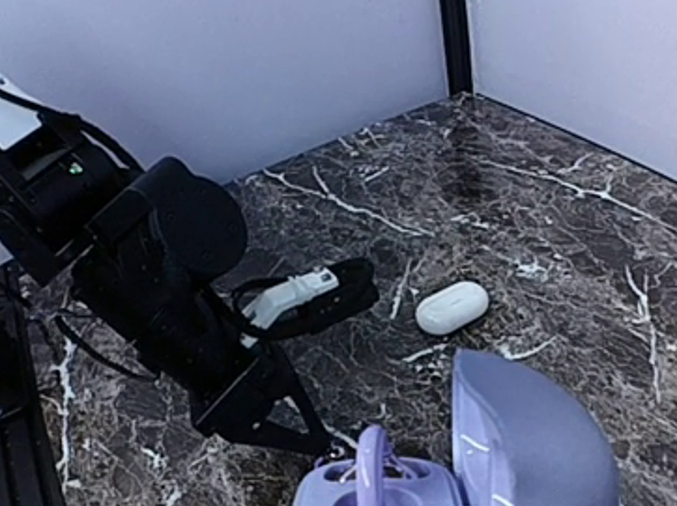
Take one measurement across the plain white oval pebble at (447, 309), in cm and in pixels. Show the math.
Actual span ≈ 6.4 cm
Edge pixels: (420, 324), (485, 291)
Span in pixels = sqrt((485 - 420)^2 + (324 - 291)^2) = 73 px
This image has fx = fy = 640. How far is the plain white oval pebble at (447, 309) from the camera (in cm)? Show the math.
Distance = focal length * actual span / span in pixels = 640 * 6.4 / 73 = 56.1 cm
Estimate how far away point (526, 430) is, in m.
0.078
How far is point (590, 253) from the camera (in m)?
0.605
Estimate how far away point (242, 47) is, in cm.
80.1
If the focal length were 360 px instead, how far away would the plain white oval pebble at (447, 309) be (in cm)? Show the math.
Distance = focal length * actual span / span in pixels = 360 * 6.4 / 73 = 31.6 cm
